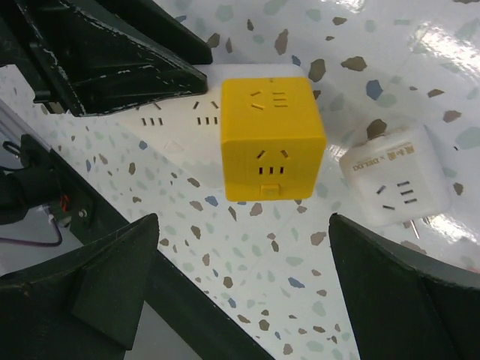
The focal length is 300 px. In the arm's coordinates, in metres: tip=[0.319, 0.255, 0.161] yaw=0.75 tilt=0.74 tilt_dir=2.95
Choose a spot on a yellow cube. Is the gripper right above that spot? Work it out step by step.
Yellow cube: pixel (274, 139)
Where the gripper would land: (277, 194)
Gap right in the picture ≈ 0.005 m
Gap up in the picture ≈ 0.038 m
Picture right, in the arm's axes = (cos(yaw), sin(yaw)) = (cos(0.75), sin(0.75)) = (0.732, 0.682)
Picture up, in the arm's axes = (-sin(yaw), cos(yaw)) = (-0.682, 0.732)
Move = gap right × picture right + gap up × picture up = 0.005 × (0.732, 0.682) + 0.038 × (-0.682, 0.732) = (-0.022, 0.031) m
New position = tip + move = (0.319, 0.255) + (-0.022, 0.031) = (0.297, 0.286) m
Distance to move = √((-0.022)² + 0.031²) = 0.038 m
Lined up (within 0.02 m)? 0.038 ≥ 0.02, so no
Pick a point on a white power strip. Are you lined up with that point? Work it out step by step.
White power strip: pixel (181, 127)
Where the gripper would land: (277, 194)
Gap right in the picture ≈ -0.079 m
Gap up in the picture ≈ 0.037 m
Picture right, in the arm's axes = (cos(yaw), sin(yaw)) = (cos(0.75), sin(0.75)) = (0.732, 0.682)
Picture up, in the arm's axes = (-sin(yaw), cos(yaw)) = (-0.682, 0.732)
Move = gap right × picture right + gap up × picture up = -0.079 × (0.732, 0.682) + 0.037 × (-0.682, 0.732) = (-0.083, -0.027) m
New position = tip + move = (0.319, 0.255) + (-0.083, -0.027) = (0.236, 0.228) m
Distance to move = √((-0.083)² + (-0.027)²) = 0.087 m
Lined up (within 0.02 m)? 0.087 ≥ 0.02, so no
